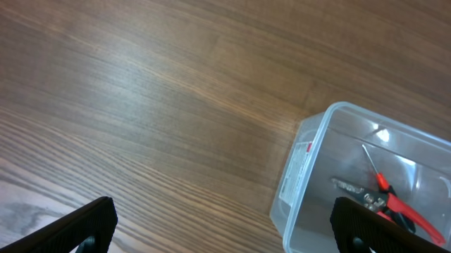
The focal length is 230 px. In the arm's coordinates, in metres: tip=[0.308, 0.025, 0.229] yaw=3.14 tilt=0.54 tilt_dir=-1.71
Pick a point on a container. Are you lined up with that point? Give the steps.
Container: pixel (411, 154)
Going straight down, the gripper lands at: (211, 162)
Gap right in the picture ≈ 0.317 m
Gap up in the picture ≈ 0.013 m
Picture right, in the arm's axes = (cos(yaw), sin(yaw)) = (cos(3.14), sin(3.14)) = (-1.000, 0.002)
Picture up, in the arm's axes = (-sin(yaw), cos(yaw)) = (-0.002, -1.000)
Move = gap right * picture right + gap up * picture up = 0.317 * (-1.000, 0.002) + 0.013 * (-0.002, -1.000) = (-0.317, -0.012) m
Target = tip + move = (0.308, 0.025) + (-0.317, -0.012) = (-0.009, 0.013) m
Length of the move = sqrt((-0.317)^2 + (-0.012)^2) = 0.317 m
Lined up (within 0.02 m)? 0.317 >= 0.02, so no
